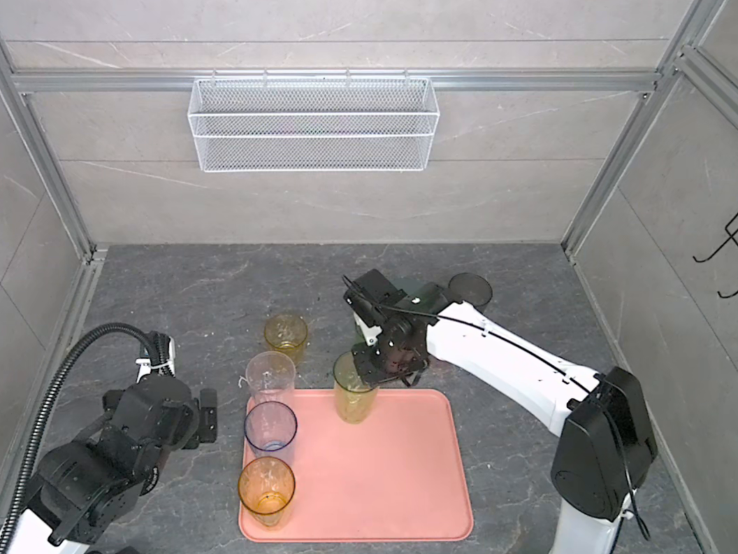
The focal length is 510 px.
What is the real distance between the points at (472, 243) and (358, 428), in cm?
55.5
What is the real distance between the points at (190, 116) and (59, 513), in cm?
64.7
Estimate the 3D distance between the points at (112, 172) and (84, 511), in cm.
83.1
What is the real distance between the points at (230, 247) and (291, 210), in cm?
17.7
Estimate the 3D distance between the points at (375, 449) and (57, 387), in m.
0.591
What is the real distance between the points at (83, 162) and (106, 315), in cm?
33.0
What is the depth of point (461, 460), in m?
0.885
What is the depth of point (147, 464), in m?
0.522
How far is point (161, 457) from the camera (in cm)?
54.5
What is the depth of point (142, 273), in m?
1.181
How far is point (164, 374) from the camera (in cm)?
54.8
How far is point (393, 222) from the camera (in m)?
1.217
